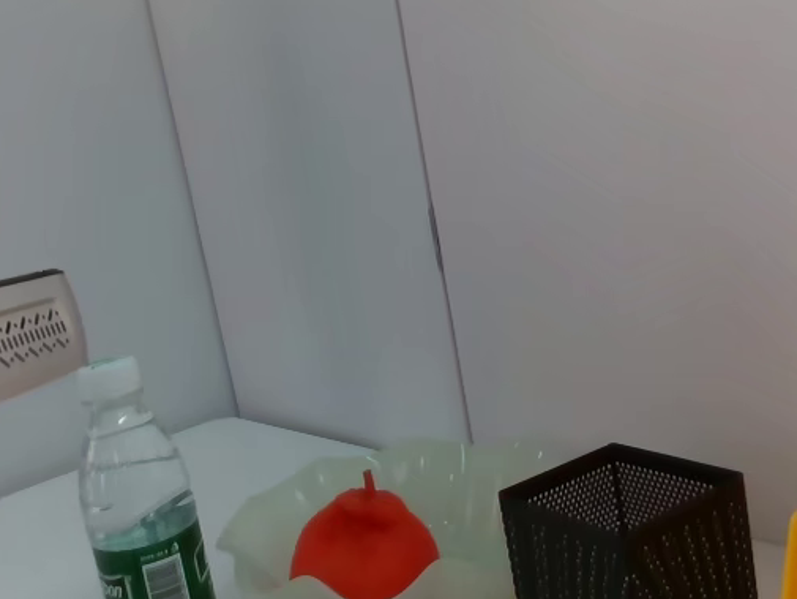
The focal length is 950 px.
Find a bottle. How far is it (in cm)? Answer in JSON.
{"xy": [147, 542], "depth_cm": 51.5}
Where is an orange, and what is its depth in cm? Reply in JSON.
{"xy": [363, 546], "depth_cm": 53.3}
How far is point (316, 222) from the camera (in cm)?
85.9
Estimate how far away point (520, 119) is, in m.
0.622
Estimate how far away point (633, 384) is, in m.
0.604
